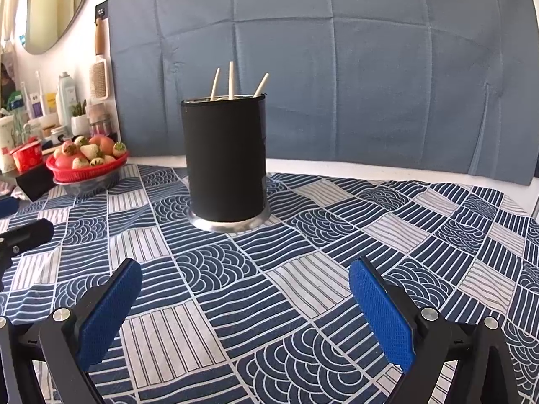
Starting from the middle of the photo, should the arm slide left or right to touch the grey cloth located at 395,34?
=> Right
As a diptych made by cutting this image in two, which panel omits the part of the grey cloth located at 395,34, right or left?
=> Left
